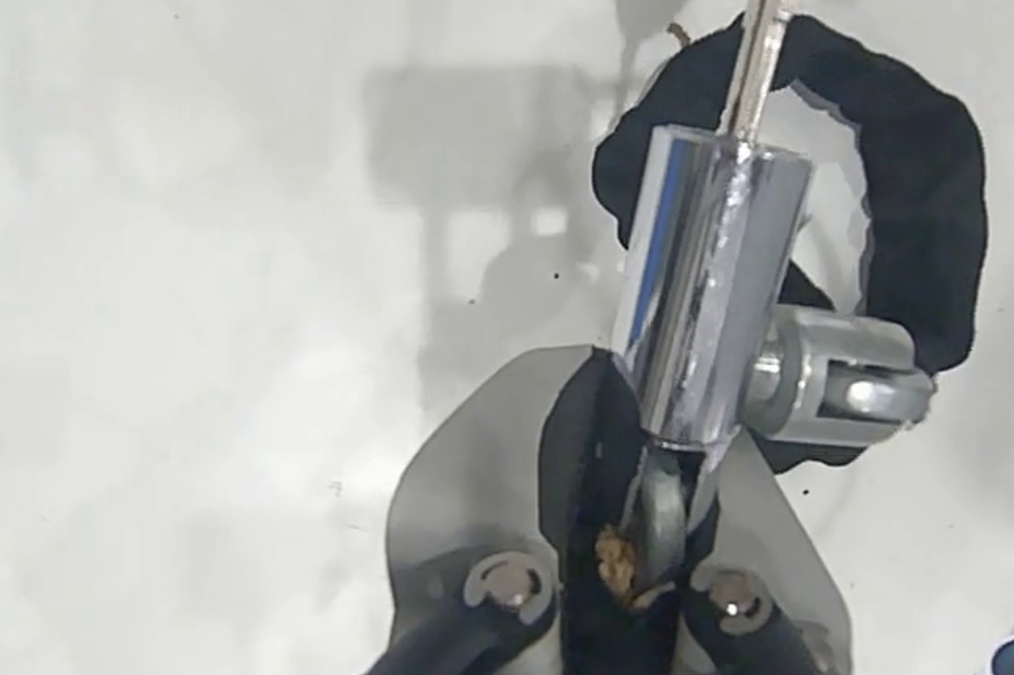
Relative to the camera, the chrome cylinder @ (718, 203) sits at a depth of 8 centimetres.
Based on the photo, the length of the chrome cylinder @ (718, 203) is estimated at 3 centimetres.
